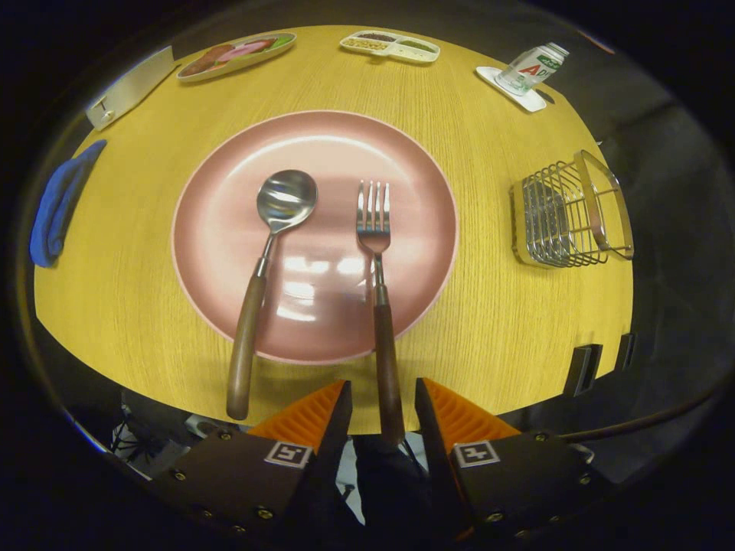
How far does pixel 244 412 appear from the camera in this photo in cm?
10.9

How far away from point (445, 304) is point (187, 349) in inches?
8.42

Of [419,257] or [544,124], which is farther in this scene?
[544,124]

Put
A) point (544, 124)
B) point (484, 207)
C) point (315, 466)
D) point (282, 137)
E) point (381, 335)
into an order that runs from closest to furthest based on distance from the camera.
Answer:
point (315, 466), point (381, 335), point (282, 137), point (484, 207), point (544, 124)

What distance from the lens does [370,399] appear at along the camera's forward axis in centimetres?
17.6

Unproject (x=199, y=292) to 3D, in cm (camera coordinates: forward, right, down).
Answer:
(14.1, -11.3, 1.2)

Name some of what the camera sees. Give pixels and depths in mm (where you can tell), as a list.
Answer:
- cutlery holder [566, 219]
- plate [215, 230]: 157 mm
- soft cloth [57, 202]

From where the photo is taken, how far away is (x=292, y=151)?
0.173 metres

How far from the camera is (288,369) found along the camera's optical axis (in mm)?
168

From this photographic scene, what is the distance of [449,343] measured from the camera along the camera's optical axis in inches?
7.52

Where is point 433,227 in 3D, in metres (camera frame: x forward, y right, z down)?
(0.182, 0.049, -0.042)

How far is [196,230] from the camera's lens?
0.149 meters

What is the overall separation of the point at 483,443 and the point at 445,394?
54mm

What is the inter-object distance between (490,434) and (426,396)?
0.156ft

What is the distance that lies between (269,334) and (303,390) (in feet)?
0.190

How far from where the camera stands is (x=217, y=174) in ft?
0.500

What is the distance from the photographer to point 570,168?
262 millimetres

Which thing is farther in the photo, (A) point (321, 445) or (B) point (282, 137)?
(B) point (282, 137)
